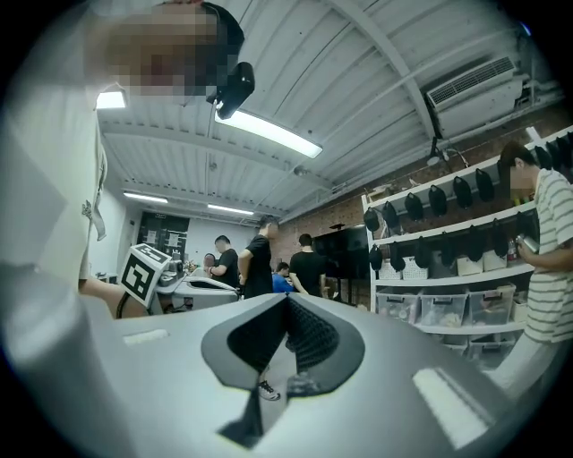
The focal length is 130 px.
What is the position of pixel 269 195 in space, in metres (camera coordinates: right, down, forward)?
(-0.478, -0.828, 3.406)

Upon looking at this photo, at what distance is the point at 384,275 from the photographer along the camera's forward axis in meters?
1.173

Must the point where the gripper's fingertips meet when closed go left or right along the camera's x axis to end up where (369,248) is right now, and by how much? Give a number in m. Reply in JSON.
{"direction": "right", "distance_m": 0.879}

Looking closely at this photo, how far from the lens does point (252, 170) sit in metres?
2.426

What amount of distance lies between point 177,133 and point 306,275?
2613 millimetres

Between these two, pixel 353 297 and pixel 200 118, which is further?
pixel 353 297

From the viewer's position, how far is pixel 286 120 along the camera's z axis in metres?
1.398

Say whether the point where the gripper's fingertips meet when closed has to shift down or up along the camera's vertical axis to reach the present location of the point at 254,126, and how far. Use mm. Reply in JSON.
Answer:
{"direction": "up", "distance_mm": 1037}

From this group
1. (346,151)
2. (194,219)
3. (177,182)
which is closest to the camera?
(346,151)

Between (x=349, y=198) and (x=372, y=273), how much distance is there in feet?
5.089

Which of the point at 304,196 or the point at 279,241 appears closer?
the point at 304,196

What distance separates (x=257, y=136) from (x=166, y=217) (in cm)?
475.8

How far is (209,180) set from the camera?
8.728ft

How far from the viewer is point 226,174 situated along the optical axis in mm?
2515

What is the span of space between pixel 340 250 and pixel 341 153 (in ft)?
4.987

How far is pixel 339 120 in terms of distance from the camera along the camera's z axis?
1343 mm

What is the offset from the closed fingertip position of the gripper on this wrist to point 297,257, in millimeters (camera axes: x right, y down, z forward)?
(129, 341, 1665)

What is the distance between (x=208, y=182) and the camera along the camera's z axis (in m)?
2.755

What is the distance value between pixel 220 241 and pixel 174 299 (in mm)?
1745

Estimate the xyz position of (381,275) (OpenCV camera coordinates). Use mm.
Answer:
(965, 493, 1199)

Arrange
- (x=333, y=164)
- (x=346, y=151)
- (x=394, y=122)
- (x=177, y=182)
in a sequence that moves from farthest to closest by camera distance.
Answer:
(x=177, y=182), (x=333, y=164), (x=346, y=151), (x=394, y=122)

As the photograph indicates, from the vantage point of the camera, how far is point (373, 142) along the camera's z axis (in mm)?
1606

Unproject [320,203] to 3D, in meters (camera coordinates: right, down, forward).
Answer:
(0.711, -0.529, 2.896)

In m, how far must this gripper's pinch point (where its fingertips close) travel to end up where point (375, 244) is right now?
1.486

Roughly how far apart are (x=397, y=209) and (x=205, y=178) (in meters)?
3.484

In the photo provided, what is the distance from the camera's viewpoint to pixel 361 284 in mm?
1940
